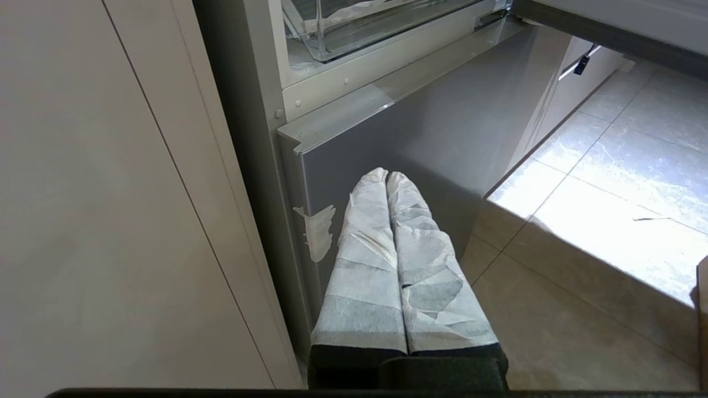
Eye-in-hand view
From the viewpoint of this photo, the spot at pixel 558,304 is 1083 millimetres away.
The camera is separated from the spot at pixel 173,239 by 455 millimetres.
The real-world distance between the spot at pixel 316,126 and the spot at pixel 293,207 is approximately 123 millimetres.
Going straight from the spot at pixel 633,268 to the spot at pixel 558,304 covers 345 millimetres.
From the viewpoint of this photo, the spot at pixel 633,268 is 1193 millimetres away.
